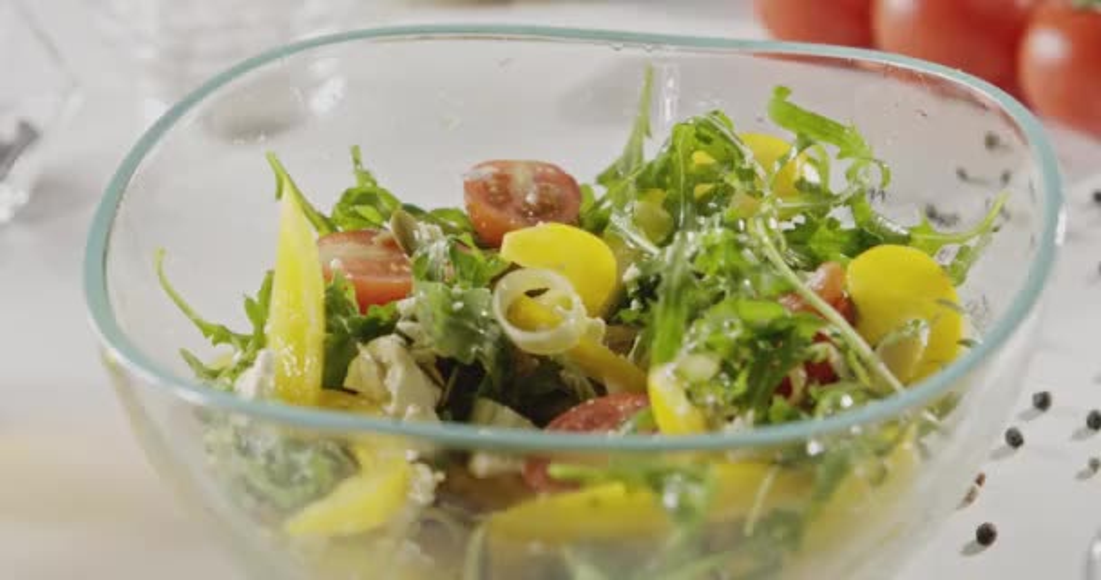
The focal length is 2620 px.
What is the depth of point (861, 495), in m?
0.532
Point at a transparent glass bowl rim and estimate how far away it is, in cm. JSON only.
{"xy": [547, 437], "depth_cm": 50.5}
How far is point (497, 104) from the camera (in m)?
0.729
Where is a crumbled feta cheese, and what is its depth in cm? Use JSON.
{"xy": [393, 379], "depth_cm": 58.5}
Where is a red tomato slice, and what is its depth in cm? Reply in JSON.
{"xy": [584, 423], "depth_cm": 57.3}
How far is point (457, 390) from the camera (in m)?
0.606
